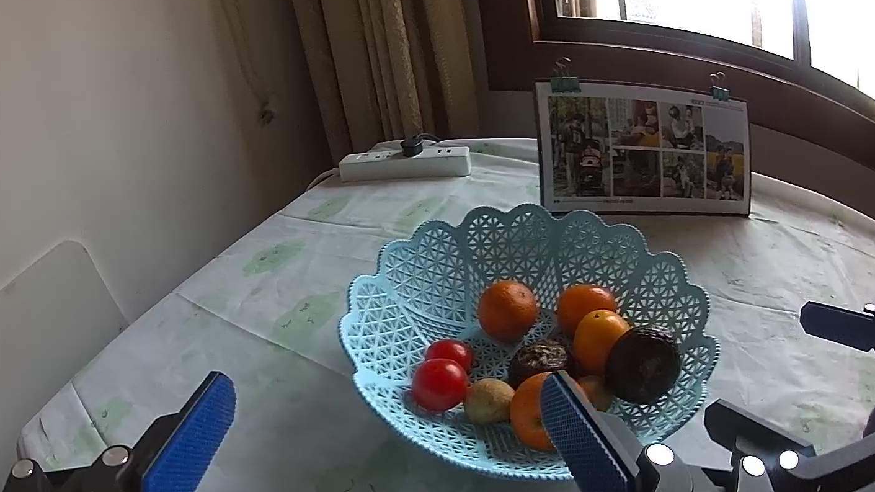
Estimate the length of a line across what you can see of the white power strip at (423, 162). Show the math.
Physical size: about 19.1 cm
Endpoints: (338, 167), (471, 160)
Size in pixels = sqrt((471 - 338)^2 + (167 - 160)^2) = 133 px
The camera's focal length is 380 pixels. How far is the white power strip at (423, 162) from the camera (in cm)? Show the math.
Distance from the camera = focal length * physical size / size in pixels = 380 * 19.1 / 133 = 54.6 cm
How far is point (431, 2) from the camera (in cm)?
62.9
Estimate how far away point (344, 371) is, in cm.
24.7
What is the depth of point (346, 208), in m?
0.463
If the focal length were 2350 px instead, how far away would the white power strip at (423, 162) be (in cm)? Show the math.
Distance from the camera = focal length * physical size / size in pixels = 2350 * 19.1 / 133 = 337.5 cm
